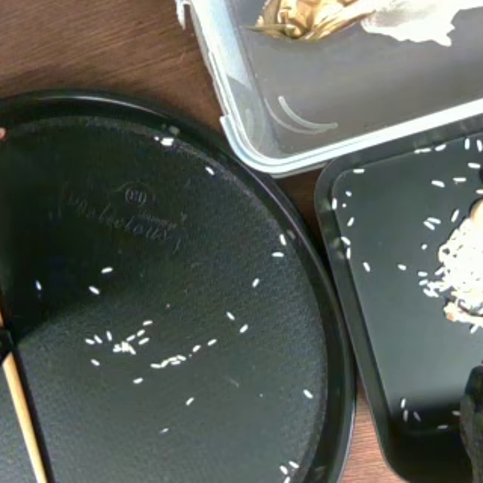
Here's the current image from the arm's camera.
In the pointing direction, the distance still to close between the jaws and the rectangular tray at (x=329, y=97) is 0.22 m.
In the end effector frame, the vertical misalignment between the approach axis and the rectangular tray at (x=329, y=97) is 0.01 m up.
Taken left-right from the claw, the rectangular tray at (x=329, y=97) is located 0.06 m to the right.
